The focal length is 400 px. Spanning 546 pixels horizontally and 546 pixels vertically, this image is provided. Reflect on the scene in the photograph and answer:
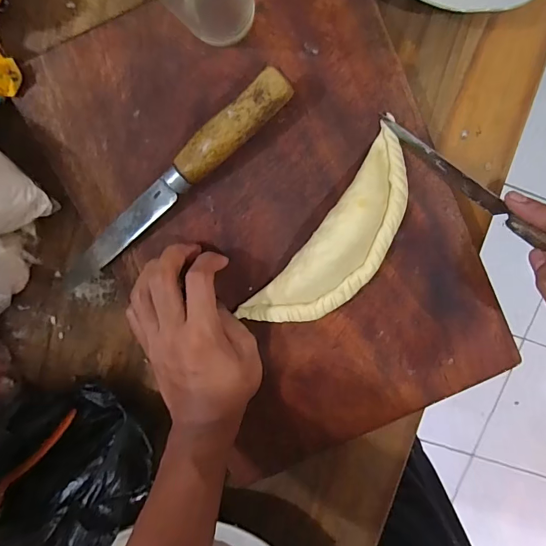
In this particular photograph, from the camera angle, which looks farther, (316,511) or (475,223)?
(316,511)

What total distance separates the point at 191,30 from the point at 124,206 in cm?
14.5

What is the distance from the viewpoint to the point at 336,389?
36.1 cm

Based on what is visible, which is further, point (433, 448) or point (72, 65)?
point (433, 448)

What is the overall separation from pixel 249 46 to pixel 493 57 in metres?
0.200

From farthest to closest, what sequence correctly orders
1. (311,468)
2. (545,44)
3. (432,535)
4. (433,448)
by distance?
1. (433,448)
2. (432,535)
3. (311,468)
4. (545,44)

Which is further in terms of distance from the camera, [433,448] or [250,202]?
[433,448]

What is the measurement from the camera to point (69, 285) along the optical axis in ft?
1.223

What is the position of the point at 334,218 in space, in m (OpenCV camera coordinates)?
(0.048, -0.042, 0.300)

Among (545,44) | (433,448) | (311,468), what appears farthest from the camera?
(433,448)

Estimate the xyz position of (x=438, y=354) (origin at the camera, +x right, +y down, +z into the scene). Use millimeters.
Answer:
(147, 71, 341)

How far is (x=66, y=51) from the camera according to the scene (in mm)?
312

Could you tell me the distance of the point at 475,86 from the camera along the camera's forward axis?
30.5cm

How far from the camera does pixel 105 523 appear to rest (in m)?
0.331

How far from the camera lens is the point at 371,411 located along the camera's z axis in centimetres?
36.4

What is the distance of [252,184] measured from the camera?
0.324 meters

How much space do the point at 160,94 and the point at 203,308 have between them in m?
0.168

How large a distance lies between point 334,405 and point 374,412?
37 mm

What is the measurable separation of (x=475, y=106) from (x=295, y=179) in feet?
0.544

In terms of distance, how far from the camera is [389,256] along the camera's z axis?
0.328 metres

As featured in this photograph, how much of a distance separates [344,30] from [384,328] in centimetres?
24.4

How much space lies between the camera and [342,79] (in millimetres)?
298

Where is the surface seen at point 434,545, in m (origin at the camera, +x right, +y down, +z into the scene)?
(0.212, 0.352, 0.518)
